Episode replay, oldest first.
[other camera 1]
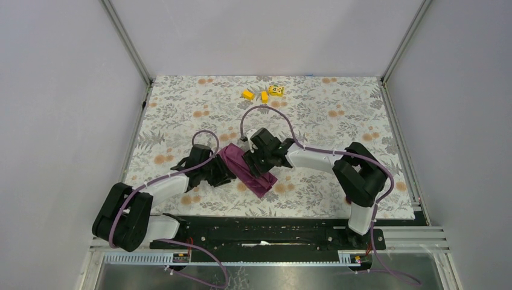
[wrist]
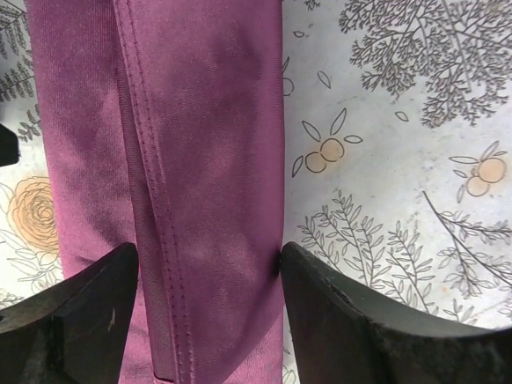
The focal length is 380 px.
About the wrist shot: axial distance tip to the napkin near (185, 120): 27 millimeters
